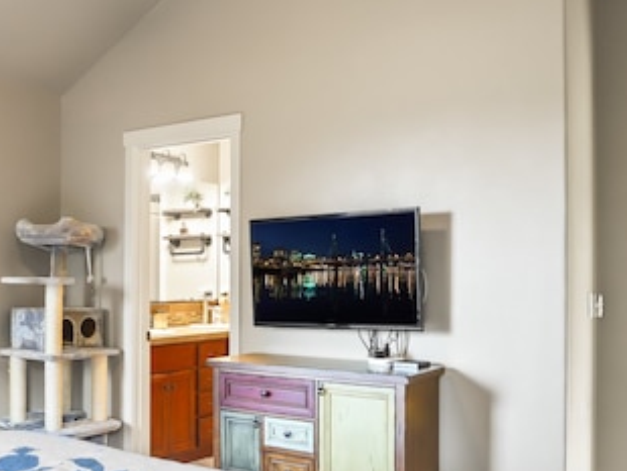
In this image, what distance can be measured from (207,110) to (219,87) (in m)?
0.14

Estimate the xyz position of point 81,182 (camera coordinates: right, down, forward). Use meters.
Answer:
(-1.46, -0.33, 4.59)

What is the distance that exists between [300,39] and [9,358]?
8.07 feet

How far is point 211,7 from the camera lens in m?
4.13

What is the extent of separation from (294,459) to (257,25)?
222 centimetres

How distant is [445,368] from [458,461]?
412mm

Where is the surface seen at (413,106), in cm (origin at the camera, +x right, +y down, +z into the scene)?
(45, -58, 346)

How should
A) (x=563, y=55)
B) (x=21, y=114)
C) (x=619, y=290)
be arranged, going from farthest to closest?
1. (x=21, y=114)
2. (x=619, y=290)
3. (x=563, y=55)

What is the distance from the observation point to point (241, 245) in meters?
3.96

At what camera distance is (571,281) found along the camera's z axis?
318 centimetres

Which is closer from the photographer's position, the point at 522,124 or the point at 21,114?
the point at 522,124

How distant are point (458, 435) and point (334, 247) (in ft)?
3.27

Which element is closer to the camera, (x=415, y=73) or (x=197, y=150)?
(x=415, y=73)

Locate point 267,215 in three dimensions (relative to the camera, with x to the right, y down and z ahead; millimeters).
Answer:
(-242, -101, 3845)

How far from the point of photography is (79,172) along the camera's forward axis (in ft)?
15.1

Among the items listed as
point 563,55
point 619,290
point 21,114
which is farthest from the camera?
point 21,114

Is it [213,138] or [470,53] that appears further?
[213,138]

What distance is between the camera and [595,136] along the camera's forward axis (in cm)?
376

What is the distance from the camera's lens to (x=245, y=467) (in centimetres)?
340

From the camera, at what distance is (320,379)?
3195mm

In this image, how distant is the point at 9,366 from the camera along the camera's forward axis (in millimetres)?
4244

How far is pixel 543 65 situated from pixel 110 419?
3.04 meters

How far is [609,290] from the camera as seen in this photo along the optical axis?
3.73 metres
